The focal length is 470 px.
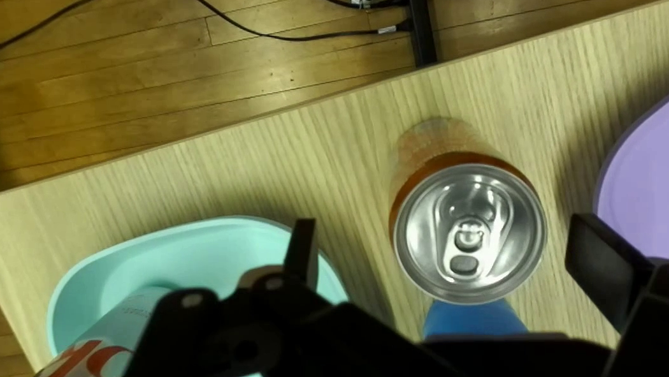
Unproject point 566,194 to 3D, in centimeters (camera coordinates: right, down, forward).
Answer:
(13.2, 0.3, 26.0)

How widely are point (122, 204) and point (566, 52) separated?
27.0cm

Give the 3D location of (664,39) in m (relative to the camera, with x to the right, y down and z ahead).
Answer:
(0.170, -0.077, 0.234)

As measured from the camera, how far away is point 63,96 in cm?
104.1

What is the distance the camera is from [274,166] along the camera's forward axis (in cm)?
27.6

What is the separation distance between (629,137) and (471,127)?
0.079 m

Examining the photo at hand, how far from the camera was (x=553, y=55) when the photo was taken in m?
0.242

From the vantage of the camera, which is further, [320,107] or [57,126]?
[57,126]

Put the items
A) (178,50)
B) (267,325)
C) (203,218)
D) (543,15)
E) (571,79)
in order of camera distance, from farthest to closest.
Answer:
(178,50)
(543,15)
(203,218)
(571,79)
(267,325)

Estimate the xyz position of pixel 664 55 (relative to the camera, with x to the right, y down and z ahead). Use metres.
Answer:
(0.171, -0.069, 0.236)

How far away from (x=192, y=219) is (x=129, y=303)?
5.9 centimetres

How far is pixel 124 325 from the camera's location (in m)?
0.247

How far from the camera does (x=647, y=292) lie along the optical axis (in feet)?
0.343

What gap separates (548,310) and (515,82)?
0.139 metres

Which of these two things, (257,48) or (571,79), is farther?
(257,48)

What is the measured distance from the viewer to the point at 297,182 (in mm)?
277

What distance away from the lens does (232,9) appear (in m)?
0.944

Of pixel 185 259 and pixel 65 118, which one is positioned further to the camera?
pixel 65 118

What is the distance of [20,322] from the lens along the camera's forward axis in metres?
0.326

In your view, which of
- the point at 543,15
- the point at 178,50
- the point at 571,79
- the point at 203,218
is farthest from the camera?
the point at 178,50

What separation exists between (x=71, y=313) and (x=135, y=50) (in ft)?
2.705

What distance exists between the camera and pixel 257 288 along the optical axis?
11.5cm

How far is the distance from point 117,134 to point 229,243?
0.876 meters
